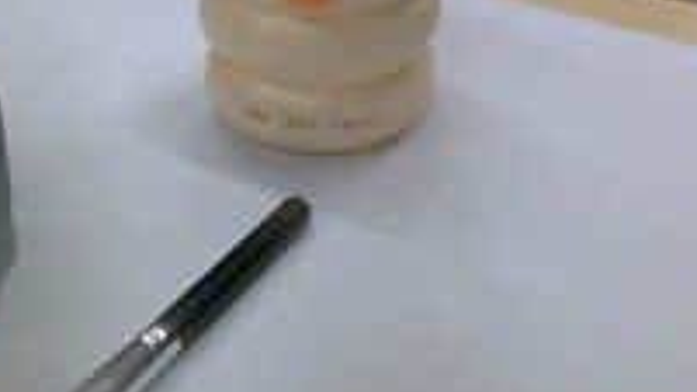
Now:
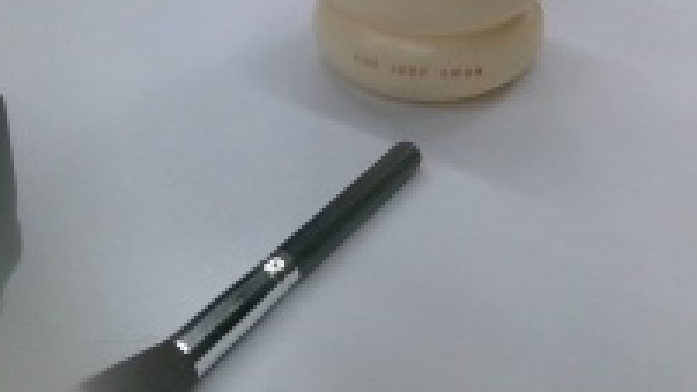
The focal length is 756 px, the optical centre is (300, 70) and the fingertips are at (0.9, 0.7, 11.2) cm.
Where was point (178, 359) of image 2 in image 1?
out of view
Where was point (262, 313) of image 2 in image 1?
[142, 388]
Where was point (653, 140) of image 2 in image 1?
[542, 184]
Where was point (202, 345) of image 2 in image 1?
out of view
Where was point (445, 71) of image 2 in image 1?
[335, 122]
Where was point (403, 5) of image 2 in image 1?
[291, 56]
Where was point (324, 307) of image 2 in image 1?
[211, 374]
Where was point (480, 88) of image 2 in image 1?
[372, 137]
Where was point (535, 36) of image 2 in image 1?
[426, 83]
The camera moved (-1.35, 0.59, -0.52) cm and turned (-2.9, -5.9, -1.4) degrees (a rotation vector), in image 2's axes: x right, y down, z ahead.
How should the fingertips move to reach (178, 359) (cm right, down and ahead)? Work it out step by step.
In image 1: out of view, so can't triangulate
Depth ≈ 20.7 cm
Right of the camera = (x − centre x) × depth / focal length = (178 − 300) × 20.7 / 756 = -3.3 cm
Down from the camera = (y − centre y) × depth / focal length = (359 − 70) × 20.7 / 756 = 7.9 cm
Offset = (right, down, depth) − fingertips = (-3.3, 7.9, 20.7) − (0.9, 0.7, 11.2) = (-4.2, 7.2, 9.5) cm
Is that point where the fingertips would close? no
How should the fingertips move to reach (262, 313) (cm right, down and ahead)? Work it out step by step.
In image 1: (142, 388)
Lens distortion: small
With the camera's turn undone = (142, 388) rotated by (2.9, 5.9, 1.4) degrees = (217, 336)
Disparity in x = 217 − 262 = -45 px
Pixels from centre = 217 − 300 = -83 px
Depth = (focal length × move right − pixels from centre × move ahead) / disparity = (756 × (-1.35) − (-83) × (-0.52)) / (-45) = (-1020.6 − 43.16) / (-45) = -1063.76 / (-45) = 23.6 cm
Right of the camera = (x − centre x) × depth / focal length = (262 − 300) × 23.6 / 756 = -1.2 cm
Down from the camera = (y − centre y) × depth / focal length = (313 − 70) × 23.6 / 756 = 7.6 cm
Offset = (right, down, depth) − fingertips = (-1.2, 7.6, 23.6) − (0.9, 0.7, 11.2) = (-2.1, 6.9, 12.4) cm
Is that point where the fingertips would close? no
